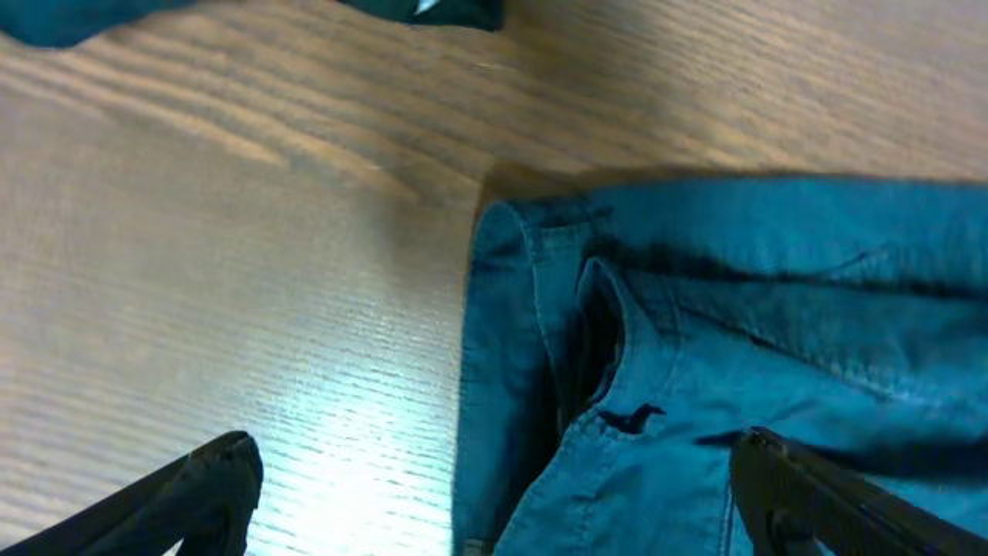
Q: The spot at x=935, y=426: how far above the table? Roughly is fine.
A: Its height is 3 cm.
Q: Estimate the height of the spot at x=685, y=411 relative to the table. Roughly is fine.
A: Its height is 4 cm.
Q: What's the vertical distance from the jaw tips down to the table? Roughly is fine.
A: I'd estimate 14 cm.
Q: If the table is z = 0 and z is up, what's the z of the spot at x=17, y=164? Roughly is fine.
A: It's 0 cm up.
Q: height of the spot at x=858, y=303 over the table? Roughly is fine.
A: Its height is 2 cm.
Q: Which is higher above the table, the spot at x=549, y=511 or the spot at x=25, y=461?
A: The spot at x=549, y=511 is higher.
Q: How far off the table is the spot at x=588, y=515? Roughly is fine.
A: Its height is 2 cm.
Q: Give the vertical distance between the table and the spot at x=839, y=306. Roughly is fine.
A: It's 2 cm up.
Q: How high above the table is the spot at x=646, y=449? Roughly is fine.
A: It's 3 cm up.
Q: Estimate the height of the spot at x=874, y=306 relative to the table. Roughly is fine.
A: It's 2 cm up.
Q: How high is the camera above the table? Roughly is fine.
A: The camera is at 23 cm.
